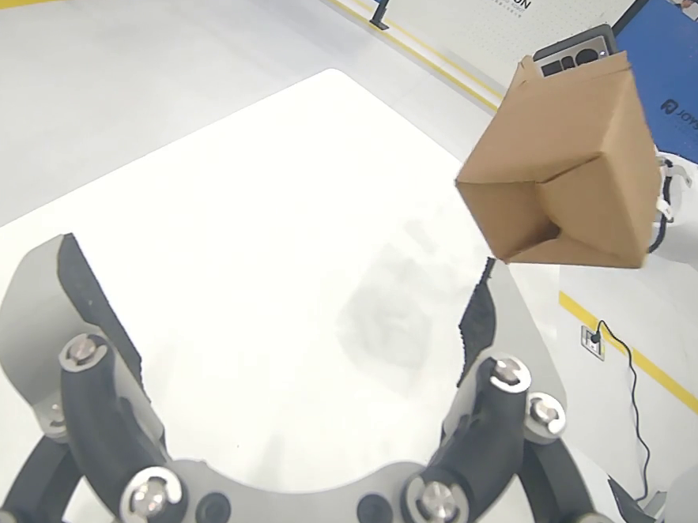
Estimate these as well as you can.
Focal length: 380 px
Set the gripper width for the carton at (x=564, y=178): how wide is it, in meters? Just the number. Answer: 0.110
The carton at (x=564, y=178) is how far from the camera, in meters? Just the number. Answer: 0.193
